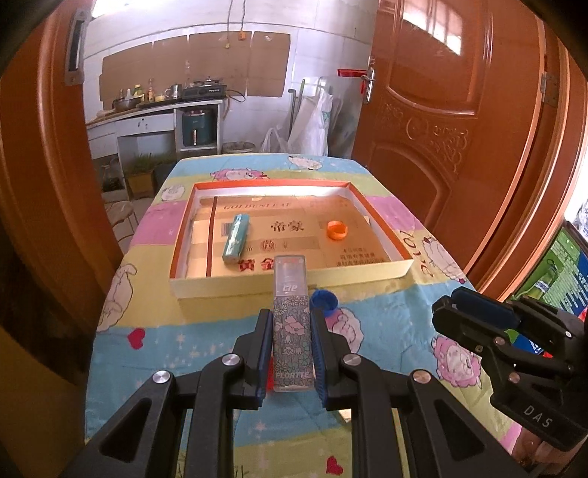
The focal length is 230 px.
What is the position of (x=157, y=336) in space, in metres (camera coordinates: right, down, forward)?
(-0.137, 0.094, 0.184)

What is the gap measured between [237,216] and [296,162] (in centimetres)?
33.5

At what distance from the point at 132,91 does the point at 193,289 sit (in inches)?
88.22

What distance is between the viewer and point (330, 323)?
22.6 centimetres

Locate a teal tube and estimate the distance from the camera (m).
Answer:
(236, 238), 0.293 m

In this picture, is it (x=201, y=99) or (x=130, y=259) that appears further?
(x=201, y=99)

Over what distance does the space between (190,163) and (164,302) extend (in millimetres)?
456

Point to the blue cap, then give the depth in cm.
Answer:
(324,301), 23.9 cm

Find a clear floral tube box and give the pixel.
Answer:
(292, 323)

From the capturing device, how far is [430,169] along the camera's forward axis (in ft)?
2.151

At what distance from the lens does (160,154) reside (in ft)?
5.365

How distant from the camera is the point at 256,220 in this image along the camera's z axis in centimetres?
34.7

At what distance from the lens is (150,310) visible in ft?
0.672

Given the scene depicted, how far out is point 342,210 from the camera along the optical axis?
39.8 cm

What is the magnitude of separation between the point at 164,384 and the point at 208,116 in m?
1.808

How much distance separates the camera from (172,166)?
155.4cm

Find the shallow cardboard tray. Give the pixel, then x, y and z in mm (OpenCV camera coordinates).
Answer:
(245, 285), at (-51, 48, 233)

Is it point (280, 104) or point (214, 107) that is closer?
point (214, 107)

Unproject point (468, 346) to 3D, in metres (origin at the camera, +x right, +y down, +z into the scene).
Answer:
(0.101, 0.059, 0.093)

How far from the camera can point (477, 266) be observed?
528 mm

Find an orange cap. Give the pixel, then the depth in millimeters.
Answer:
[337,230], 342 millimeters

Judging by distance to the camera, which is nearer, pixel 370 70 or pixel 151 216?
pixel 151 216
